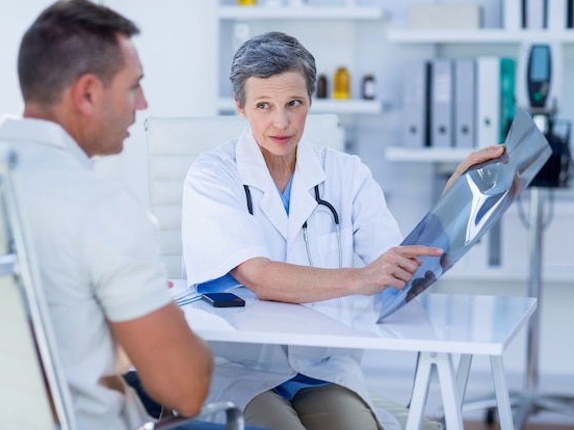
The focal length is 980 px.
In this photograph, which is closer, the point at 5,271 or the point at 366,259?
the point at 5,271

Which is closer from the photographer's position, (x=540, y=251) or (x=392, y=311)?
(x=392, y=311)

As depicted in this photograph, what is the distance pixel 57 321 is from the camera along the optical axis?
4.48 feet

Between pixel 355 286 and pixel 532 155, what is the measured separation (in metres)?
0.42

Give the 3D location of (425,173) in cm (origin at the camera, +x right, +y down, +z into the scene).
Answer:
(58, -17, 407)

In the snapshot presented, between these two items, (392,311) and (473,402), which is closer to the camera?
(392,311)

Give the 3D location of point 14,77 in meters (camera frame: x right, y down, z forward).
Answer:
(-1.05, -0.53, 3.76)

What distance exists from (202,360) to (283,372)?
2.01 ft

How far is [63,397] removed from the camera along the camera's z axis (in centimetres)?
129

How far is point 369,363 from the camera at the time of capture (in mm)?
4159

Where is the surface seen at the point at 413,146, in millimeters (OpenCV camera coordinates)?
(490, -264, 3793)

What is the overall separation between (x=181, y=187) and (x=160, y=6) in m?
1.66

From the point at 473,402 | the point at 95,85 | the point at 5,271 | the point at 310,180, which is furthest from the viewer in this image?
the point at 473,402

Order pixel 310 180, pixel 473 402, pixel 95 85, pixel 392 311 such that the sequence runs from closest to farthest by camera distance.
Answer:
pixel 95 85 → pixel 392 311 → pixel 310 180 → pixel 473 402

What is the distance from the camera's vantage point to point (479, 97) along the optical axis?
147 inches

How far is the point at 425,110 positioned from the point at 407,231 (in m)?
0.55

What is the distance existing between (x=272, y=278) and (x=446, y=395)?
0.46m

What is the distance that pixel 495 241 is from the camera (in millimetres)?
3883

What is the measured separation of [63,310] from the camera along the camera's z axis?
1362mm

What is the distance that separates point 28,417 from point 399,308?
753 mm

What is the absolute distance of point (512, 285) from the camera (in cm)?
409

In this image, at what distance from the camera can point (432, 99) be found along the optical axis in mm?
3767

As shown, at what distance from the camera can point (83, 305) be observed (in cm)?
136
